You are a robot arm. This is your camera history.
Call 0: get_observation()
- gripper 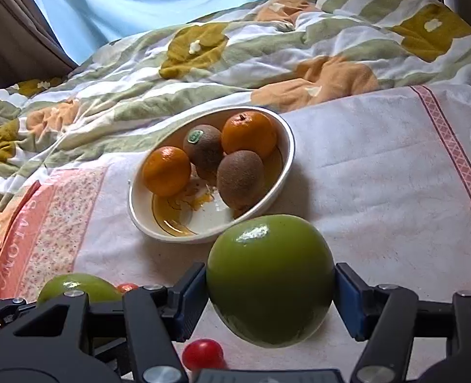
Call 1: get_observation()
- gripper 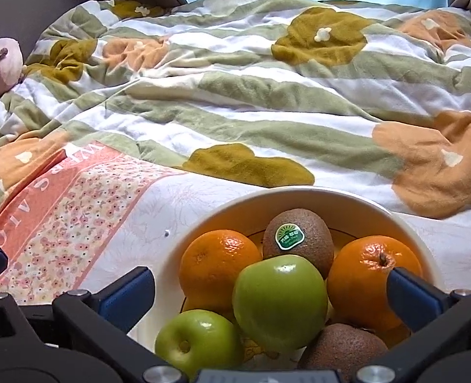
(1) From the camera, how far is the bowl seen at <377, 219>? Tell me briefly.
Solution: About 0.246 m from the camera.
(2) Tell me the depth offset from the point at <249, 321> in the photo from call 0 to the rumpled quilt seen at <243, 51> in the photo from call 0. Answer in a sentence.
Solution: The rumpled quilt seen at <243, 51> in the photo from call 0 is 0.800 m farther back.
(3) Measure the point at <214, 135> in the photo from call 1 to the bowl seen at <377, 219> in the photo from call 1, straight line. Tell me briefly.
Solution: Estimated: 0.534 m.
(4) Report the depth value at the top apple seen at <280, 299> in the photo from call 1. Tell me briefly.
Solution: Roughly 0.188 m.
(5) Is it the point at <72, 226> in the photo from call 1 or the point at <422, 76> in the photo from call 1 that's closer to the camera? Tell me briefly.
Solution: The point at <72, 226> in the photo from call 1.
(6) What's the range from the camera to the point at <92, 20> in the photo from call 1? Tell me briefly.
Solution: Maybe 1.206 m.
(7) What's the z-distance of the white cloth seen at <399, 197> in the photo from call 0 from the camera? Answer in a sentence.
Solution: Its depth is about 0.320 m.
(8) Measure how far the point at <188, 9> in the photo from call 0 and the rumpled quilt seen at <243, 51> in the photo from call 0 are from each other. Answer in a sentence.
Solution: I'd say 0.769 m.
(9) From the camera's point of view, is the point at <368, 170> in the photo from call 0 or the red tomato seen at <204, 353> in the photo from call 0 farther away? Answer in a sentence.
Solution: It would be the point at <368, 170> in the photo from call 0.
